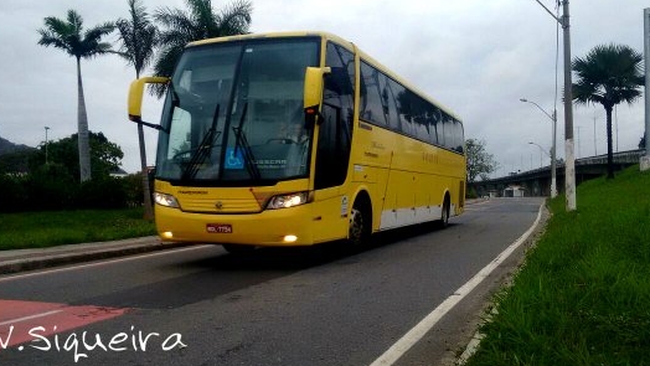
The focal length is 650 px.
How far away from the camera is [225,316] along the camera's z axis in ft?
20.1

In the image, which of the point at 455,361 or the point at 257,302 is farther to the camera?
the point at 257,302

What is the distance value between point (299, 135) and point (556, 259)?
12.5ft

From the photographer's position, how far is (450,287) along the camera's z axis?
7740 millimetres

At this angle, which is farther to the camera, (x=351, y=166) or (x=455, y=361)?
(x=351, y=166)

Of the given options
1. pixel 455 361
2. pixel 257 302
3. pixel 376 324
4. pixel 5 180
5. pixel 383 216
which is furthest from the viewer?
pixel 5 180

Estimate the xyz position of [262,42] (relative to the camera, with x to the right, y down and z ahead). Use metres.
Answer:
(-0.94, -2.10, 9.82)

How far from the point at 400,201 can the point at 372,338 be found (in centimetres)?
832

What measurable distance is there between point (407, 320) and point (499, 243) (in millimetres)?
7763

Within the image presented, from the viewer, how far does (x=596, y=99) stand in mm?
34595

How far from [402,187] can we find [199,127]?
553cm

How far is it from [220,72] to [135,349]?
5445mm

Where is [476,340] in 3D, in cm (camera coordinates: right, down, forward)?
(110, 114, 467)

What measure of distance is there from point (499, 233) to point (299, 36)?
838cm

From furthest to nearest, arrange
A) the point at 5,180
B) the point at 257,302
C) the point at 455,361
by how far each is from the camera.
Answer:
the point at 5,180
the point at 257,302
the point at 455,361

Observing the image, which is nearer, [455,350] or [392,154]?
[455,350]

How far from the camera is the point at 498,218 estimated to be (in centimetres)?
2330

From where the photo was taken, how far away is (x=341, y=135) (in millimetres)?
10097

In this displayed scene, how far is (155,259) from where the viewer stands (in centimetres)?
1122

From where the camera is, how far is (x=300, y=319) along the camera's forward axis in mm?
5997

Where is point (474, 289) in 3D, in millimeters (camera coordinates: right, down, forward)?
(1743, 1243, 7542)

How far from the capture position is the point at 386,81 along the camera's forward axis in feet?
43.0

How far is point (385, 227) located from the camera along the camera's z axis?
1252 centimetres
